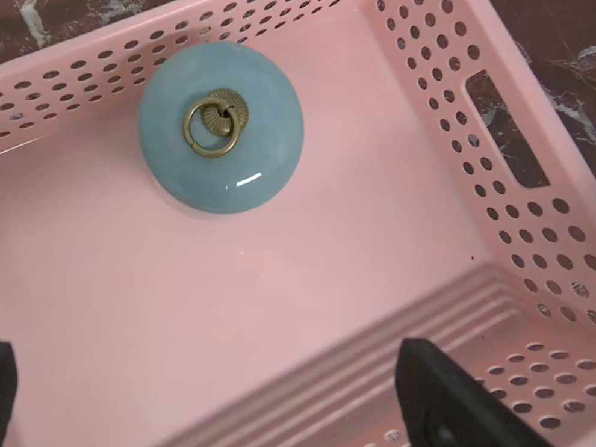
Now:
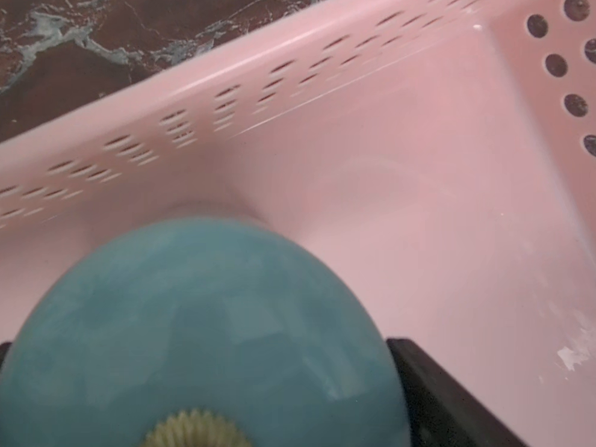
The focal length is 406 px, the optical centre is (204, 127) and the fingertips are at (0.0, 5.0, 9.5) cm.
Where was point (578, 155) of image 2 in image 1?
[406, 71]
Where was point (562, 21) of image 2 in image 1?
[389, 0]
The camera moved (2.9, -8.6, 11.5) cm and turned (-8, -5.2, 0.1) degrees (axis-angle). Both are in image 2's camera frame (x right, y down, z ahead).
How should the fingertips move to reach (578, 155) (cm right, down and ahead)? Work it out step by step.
In image 1: (406, 71)
Lens distortion: small
Corrected for the turn = (406, 71) rotated by (8, 5.2, -0.1) degrees = (461, 7)
Shift in y = 7 - 155 = -148 px
Pixels from centre = 7 - 127 = -120 px
Depth = (focal length * move down - pixels from centre * move ahead) / shift = (406 * (-8.6) - (-120) * 11.5) / (-148) = (-3491.6 - (-1380)) / (-148) = -2111.6 / (-148) = 14.3 cm
Right of the camera = (x - centre x) * depth / focal length = (578 - 204) * 14.3 / 406 = 13.2 cm
Down from the camera = (y - centre y) * depth / focal length = (155 - 127) * 14.3 / 406 = 1.0 cm
From the fingertips = (right, down, depth) - fingertips = (13.2, 1.0, 14.3) - (0.0, 5.0, 9.5) = (13.2, -4.0, 4.8) cm
Would closing now pinch that exact spot? no
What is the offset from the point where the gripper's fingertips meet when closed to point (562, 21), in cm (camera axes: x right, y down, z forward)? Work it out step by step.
In image 1: (389, 0)
Lens distortion: small
Corrected for the turn = (389, 0) rotated by (8, 5.2, -0.1) degrees = (448, -74)
Shift in x = 448 - 562 = -114 px
Pixels from centre = 448 - 204 = 244 px
Depth = (focal length * move right - pixels from centre * move ahead) / shift = (406 * 2.9 - 244 * 11.5) / (-114) = (1177.4 - 2806) / (-114) = -1628.6 / (-114) = 14.3 cm
Right of the camera ≈ 12.7 cm
Down from the camera ≈ -3.5 cm
From the fingertips = (right, down, depth) - fingertips = (12.7, -3.5, 14.3) - (0.0, 5.0, 9.5) = (12.7, -8.5, 4.8) cm
Would closing now pinch that exact spot? no
